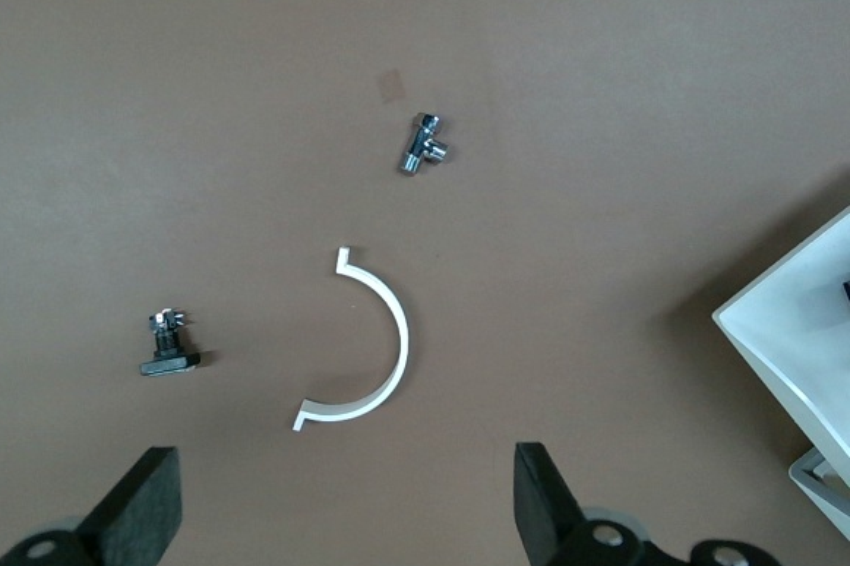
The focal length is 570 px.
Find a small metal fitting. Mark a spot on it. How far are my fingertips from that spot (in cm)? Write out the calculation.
Where the fingertips would meet: pixel (350, 457), depth ≈ 16.4 cm
Small metal fitting: pixel (171, 360), depth ≈ 56.4 cm
Ahead = object depth - fingertip depth = 56.4 - 16.4 = 40.0 cm
Right of the fingertips ≈ -20.4 cm
Down from the fingertips ≈ 5.5 cm
Total distance = sqrt(ahead^2 + right^2 + down^2) = sqrt(40.0^2 + (-20.4)^2 + 5.5^2) = 45.2 cm
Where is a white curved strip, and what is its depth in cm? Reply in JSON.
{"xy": [315, 411], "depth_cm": 56.9}
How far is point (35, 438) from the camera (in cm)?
59.7
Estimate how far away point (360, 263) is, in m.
0.57
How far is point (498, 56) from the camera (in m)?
0.55
